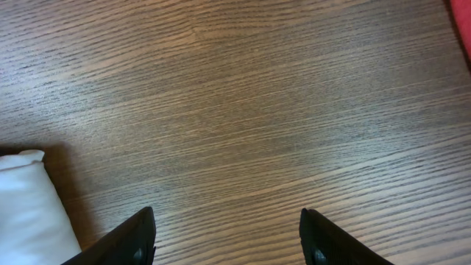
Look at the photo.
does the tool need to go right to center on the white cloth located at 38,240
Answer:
No.
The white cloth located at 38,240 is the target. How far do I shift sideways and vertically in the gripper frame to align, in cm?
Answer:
Left by 13.2 cm; down by 6.2 cm.
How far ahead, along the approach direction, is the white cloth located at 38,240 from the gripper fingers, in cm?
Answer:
4.3 cm.
